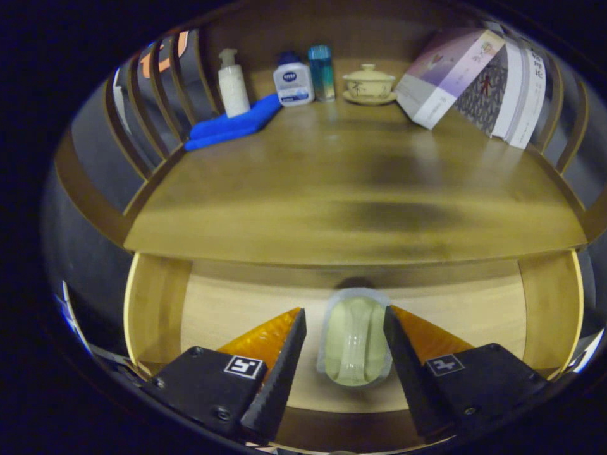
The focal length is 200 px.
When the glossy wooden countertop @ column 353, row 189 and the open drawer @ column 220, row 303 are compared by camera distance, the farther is the open drawer.
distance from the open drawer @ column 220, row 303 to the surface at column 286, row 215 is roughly 18.5 centimetres
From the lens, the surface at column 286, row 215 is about 14.2 centimetres away.
